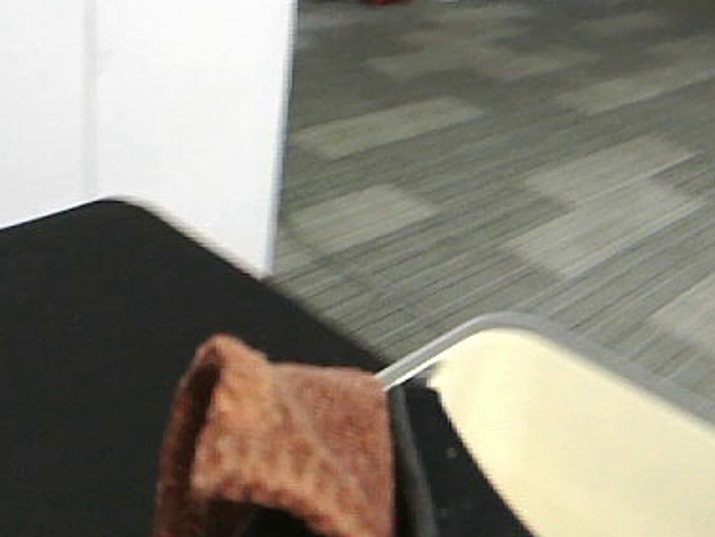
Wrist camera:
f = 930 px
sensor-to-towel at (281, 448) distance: 9.1 cm
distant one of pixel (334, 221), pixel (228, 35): pixel (334, 221)
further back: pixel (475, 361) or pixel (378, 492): pixel (475, 361)
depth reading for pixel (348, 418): 10.5 cm
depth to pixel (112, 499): 78.3 cm
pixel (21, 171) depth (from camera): 118.9 cm
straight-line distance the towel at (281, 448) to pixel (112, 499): 73.8 cm
